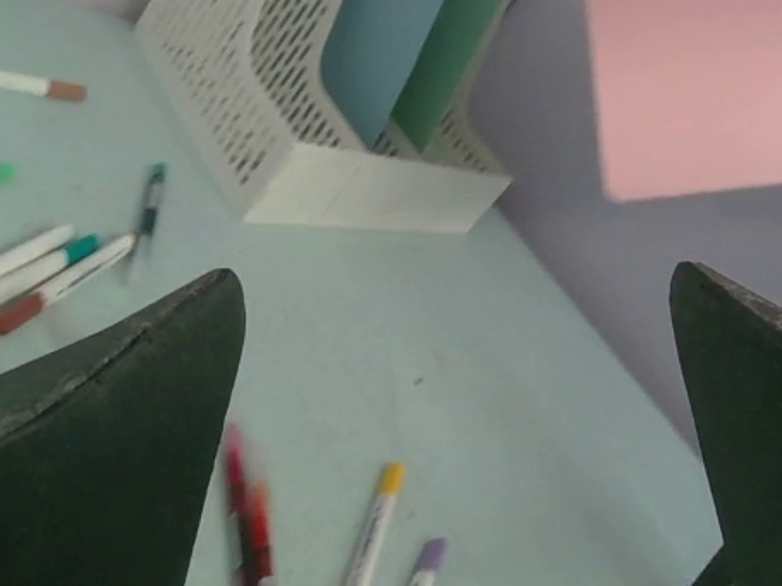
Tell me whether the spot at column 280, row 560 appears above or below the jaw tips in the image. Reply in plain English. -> In the image, the spot at column 280, row 560 is below the jaw tips.
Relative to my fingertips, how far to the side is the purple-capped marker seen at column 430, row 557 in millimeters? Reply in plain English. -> I'd say 18 millimetres left.
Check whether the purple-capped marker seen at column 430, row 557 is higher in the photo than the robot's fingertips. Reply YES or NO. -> NO.
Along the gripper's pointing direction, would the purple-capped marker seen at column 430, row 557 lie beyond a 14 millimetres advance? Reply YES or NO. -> YES
